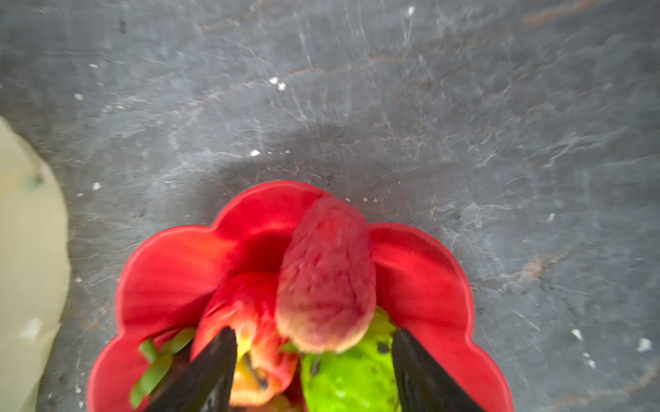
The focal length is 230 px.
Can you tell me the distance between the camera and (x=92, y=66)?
0.618 ft

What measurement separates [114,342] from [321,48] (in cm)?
23.6

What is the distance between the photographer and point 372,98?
17.5cm

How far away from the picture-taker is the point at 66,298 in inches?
7.96

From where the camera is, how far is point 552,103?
168 mm

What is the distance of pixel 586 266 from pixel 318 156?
21.5 cm

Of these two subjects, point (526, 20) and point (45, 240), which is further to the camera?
point (45, 240)

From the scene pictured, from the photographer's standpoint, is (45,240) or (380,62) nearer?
(380,62)

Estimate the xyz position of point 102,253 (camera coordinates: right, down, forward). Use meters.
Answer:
(-0.183, 0.038, 0.197)

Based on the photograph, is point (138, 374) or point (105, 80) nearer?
point (138, 374)

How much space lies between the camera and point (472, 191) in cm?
17.5

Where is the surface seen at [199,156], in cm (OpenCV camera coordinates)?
(-9.4, -3.8, 18.7)

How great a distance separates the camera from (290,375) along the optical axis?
12.9 cm

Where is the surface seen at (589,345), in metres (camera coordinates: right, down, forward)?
(0.208, 0.099, 0.175)

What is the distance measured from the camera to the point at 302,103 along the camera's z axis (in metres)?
0.179

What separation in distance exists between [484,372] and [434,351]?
0.027 metres

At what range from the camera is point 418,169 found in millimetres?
176

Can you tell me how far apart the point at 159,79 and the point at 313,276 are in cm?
19.4

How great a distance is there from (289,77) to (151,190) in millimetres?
142

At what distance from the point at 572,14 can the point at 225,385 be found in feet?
0.959

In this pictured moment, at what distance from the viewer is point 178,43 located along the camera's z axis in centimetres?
18.3
